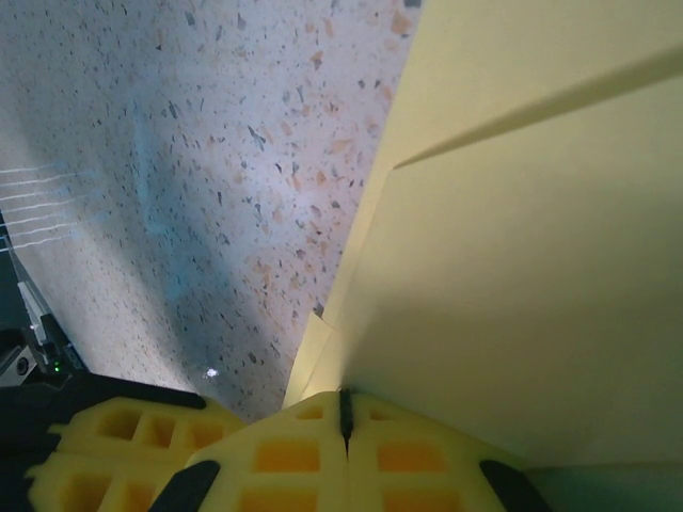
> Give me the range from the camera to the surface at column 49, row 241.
328 millimeters.
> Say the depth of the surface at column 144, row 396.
125 millimeters.
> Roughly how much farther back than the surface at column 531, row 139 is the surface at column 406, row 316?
23 millimeters.
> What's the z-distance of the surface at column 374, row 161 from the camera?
70 millimeters.
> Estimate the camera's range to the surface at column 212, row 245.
122 millimeters.
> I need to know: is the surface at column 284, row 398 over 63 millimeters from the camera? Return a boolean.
True
